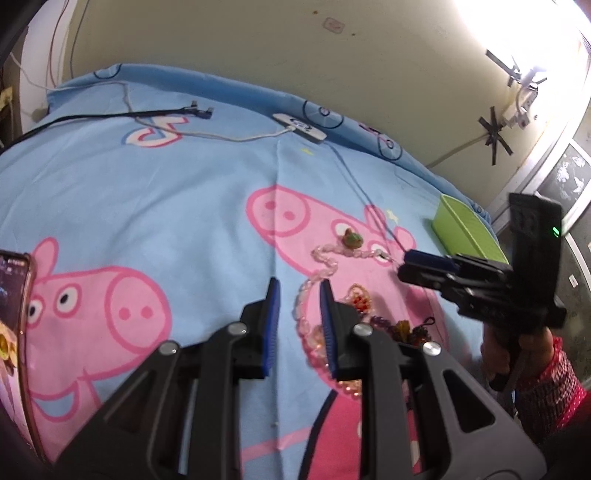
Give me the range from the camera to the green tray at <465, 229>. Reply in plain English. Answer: 27.1 cm from the camera.
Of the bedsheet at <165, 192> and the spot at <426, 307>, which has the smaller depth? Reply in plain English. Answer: That would be the bedsheet at <165, 192>.
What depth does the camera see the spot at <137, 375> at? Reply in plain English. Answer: Estimated at 4.8 cm.
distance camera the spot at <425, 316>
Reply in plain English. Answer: 19.6 cm.
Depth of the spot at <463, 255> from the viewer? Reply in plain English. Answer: 20.3 cm from the camera.
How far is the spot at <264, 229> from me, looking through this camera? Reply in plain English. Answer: That's 18.6 cm.
